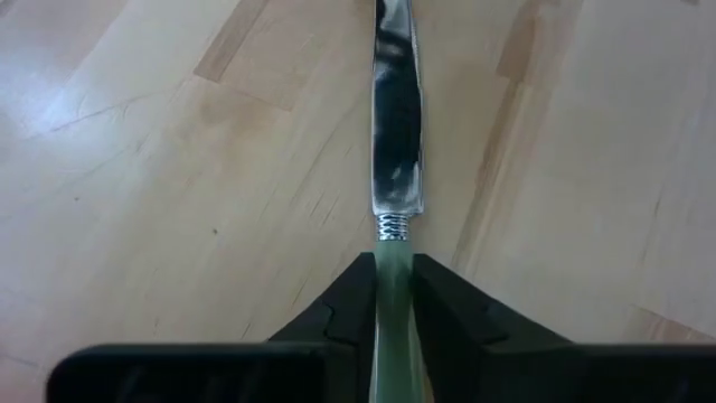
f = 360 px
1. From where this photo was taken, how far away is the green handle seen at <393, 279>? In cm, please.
Somewhere near 10.7 cm.
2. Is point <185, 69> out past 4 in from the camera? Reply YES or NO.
YES.
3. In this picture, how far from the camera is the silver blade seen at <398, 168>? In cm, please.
I'd say 11.7 cm.
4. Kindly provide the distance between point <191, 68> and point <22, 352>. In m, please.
~0.112 m
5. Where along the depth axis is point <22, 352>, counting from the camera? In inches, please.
About 4.5 in from the camera.
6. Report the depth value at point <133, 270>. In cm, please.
That's 12.1 cm.
